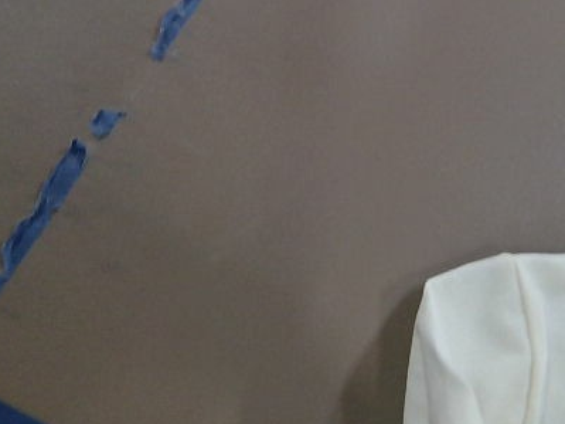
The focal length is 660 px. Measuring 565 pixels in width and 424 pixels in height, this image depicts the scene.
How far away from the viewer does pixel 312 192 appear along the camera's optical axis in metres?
0.266

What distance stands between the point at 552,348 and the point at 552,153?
3.45 inches

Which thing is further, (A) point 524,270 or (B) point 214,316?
(A) point 524,270

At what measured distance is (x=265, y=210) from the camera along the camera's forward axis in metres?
0.261

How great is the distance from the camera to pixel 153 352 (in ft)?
0.775

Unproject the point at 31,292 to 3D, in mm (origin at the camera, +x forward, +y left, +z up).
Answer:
(238, 89, -29)

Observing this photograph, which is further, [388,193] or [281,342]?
[388,193]

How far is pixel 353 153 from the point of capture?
0.903 feet

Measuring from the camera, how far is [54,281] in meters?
0.240

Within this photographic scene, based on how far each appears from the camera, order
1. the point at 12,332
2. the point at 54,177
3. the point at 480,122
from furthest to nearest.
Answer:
the point at 480,122
the point at 54,177
the point at 12,332

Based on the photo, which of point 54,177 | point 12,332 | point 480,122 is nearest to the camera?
point 12,332

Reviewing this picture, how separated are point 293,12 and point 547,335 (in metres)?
0.175

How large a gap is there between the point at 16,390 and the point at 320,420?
105 millimetres

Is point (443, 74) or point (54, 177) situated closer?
point (54, 177)

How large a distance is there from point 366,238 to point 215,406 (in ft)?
0.283

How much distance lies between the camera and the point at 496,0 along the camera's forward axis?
315 mm

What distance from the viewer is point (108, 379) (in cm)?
23.1

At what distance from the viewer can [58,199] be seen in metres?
0.251

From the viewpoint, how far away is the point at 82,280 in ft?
0.792

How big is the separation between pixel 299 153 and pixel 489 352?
0.109 meters

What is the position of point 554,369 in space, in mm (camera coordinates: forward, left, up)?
(253, -106, -61)

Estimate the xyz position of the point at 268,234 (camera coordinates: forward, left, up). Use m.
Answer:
(0.258, 0.005, -0.009)

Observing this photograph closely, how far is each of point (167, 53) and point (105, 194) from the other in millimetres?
68
